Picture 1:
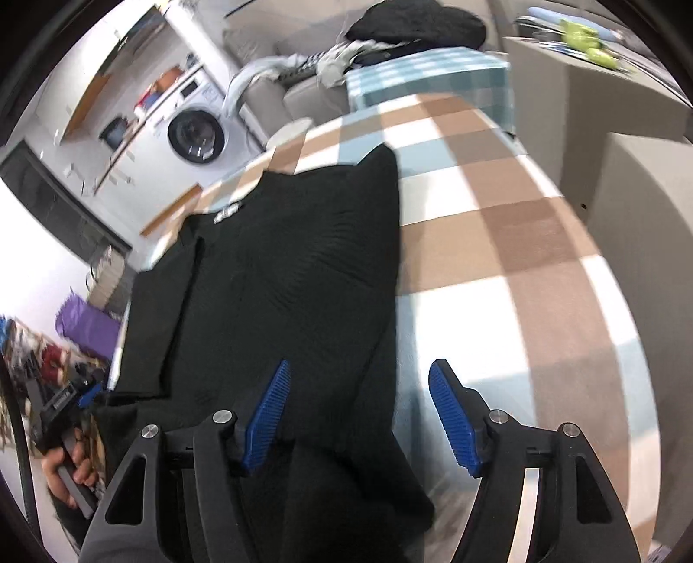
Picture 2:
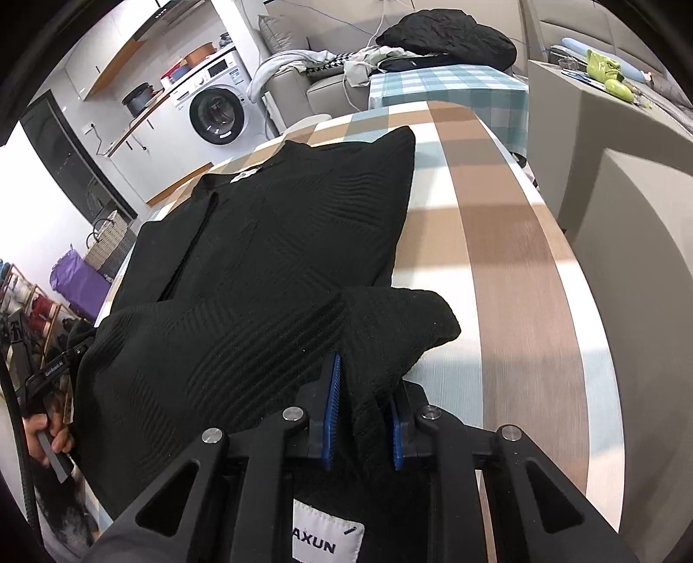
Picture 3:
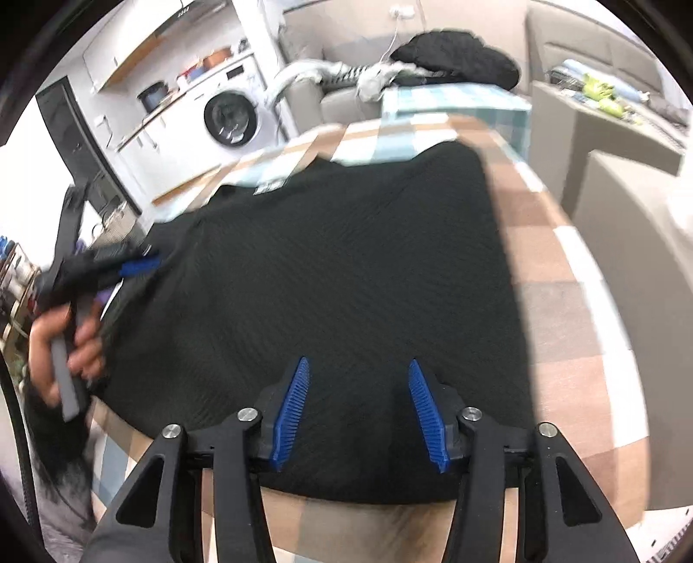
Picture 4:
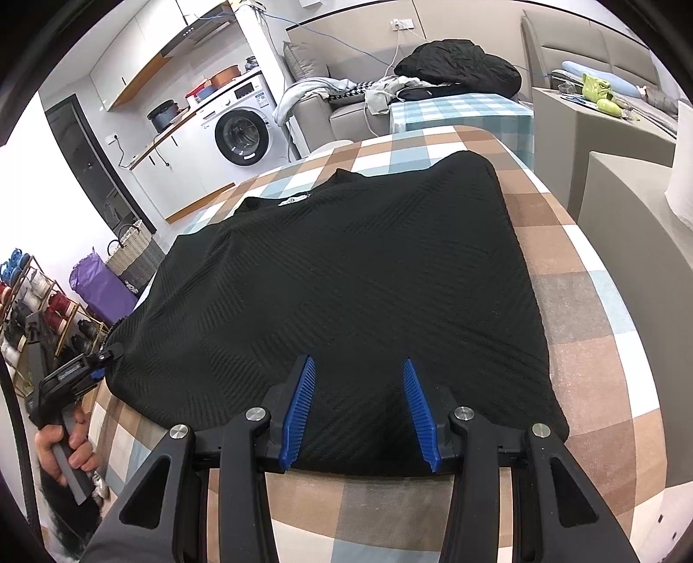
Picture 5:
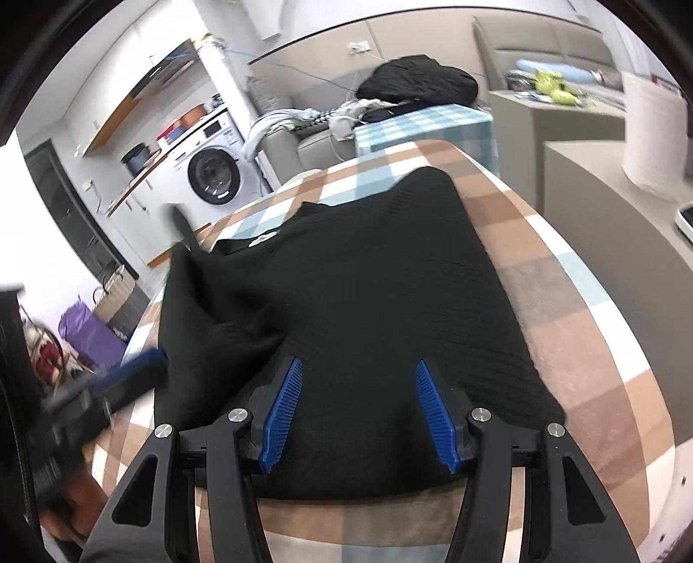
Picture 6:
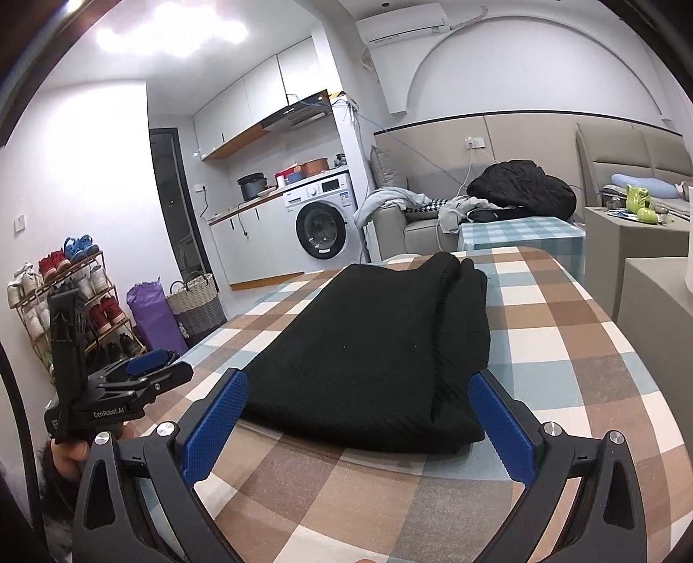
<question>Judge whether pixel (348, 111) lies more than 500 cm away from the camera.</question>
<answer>no</answer>
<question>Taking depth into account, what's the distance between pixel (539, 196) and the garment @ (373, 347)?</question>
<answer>161.9 cm</answer>
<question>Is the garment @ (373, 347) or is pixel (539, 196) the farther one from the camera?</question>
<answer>pixel (539, 196)</answer>
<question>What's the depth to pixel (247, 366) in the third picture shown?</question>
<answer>17.8 cm</answer>
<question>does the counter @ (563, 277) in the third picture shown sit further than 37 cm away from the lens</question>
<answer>no</answer>
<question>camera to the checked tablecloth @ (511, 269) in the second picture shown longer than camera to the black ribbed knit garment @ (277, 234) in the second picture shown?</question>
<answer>no</answer>
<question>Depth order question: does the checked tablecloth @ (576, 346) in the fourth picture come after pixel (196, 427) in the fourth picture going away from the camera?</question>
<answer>no</answer>
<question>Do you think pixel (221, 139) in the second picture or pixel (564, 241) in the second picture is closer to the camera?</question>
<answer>pixel (564, 241) in the second picture</answer>
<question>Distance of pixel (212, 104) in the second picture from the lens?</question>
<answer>144.8 cm</answer>
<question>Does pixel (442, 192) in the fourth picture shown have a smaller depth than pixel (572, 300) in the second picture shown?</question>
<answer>no</answer>
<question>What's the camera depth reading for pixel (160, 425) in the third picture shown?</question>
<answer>16.1 cm</answer>
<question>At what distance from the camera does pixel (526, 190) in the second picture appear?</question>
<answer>19.9 cm</answer>
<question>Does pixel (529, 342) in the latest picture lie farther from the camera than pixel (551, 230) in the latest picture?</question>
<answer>no</answer>
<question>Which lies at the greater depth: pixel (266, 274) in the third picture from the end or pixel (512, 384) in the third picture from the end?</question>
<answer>pixel (266, 274) in the third picture from the end</answer>
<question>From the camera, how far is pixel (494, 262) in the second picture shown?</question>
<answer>17.1 cm</answer>
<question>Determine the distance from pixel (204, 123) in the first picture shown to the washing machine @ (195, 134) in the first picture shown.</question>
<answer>16.2 cm</answer>
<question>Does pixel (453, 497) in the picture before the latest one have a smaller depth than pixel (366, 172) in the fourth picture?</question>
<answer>yes</answer>
